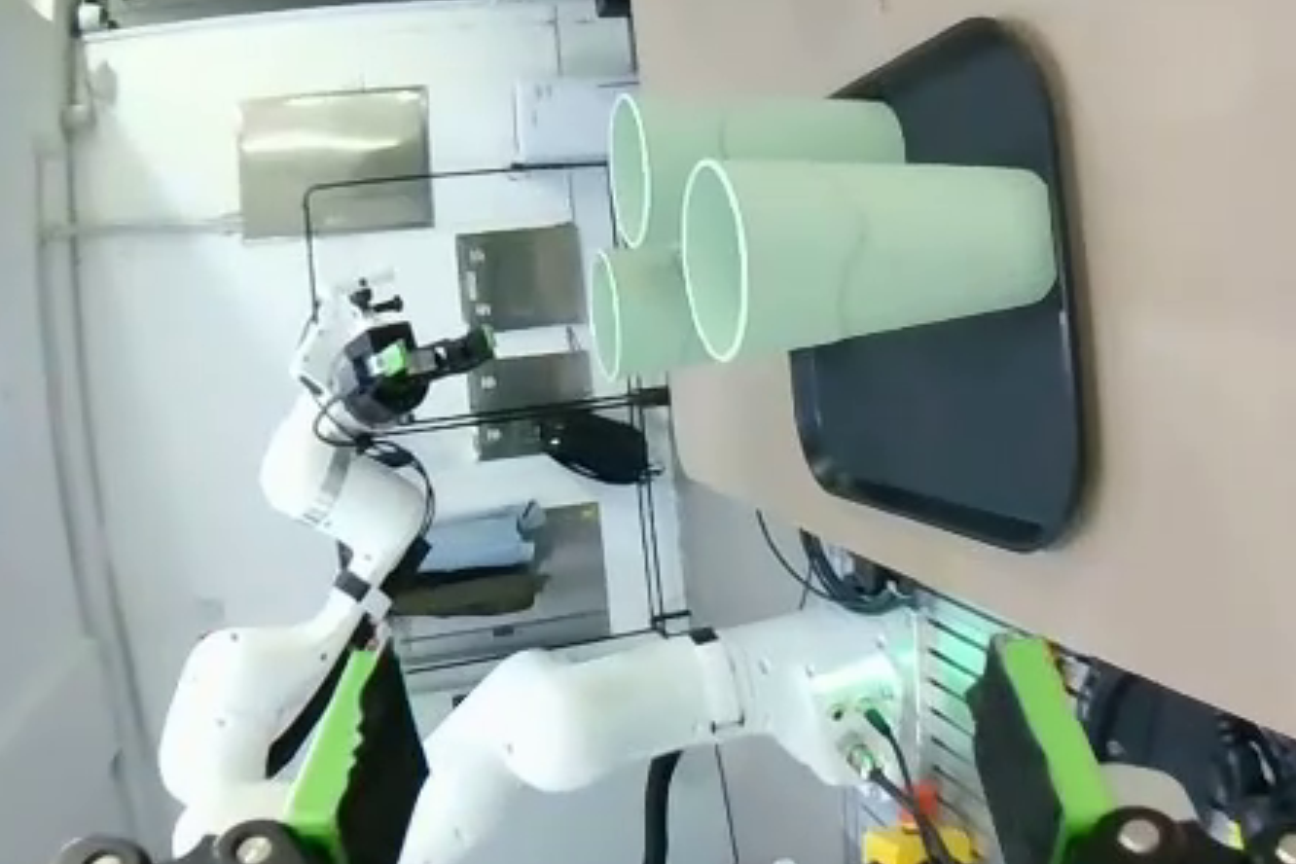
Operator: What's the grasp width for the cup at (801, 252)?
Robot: 70 mm.
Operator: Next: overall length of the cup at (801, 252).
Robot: 172 mm.
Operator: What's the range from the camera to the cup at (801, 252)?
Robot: 416 mm.
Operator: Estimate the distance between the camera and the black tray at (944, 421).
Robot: 590 mm.
